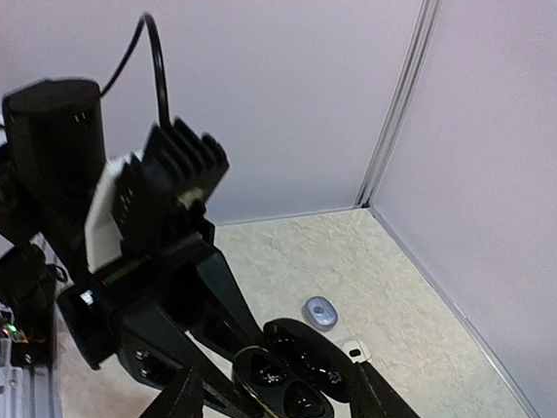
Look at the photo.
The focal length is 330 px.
Query: From where this photo was taken, how far away is the spot at x=177, y=23?
Result: Roughly 0.449 m.
Query: From where this photo was taken, how far away is the spot at x=484, y=378?
Result: Roughly 0.472 m.
Query: From where this photo was taken, how far away is the spot at x=233, y=105?
Result: Roughly 0.581 m.
